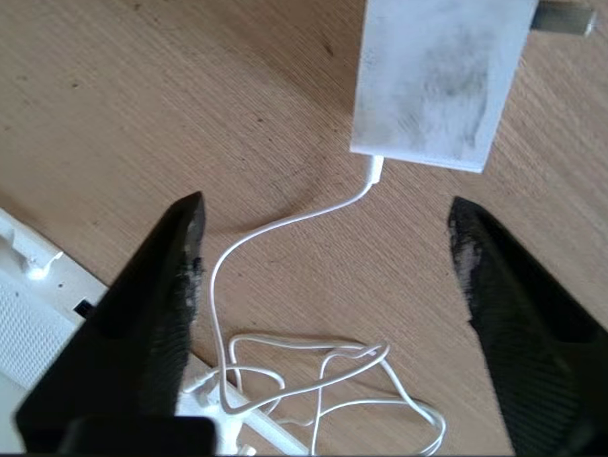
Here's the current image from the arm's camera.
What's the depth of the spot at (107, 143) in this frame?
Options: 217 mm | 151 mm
217 mm
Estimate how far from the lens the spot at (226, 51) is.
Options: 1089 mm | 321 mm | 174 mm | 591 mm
174 mm
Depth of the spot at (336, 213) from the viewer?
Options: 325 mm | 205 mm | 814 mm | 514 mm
205 mm
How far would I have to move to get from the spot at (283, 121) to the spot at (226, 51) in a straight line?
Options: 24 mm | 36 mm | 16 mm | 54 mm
36 mm
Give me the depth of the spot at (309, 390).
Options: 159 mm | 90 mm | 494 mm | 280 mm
280 mm
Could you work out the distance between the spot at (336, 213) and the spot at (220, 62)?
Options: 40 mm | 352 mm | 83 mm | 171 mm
83 mm
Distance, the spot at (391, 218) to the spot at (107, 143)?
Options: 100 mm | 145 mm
145 mm
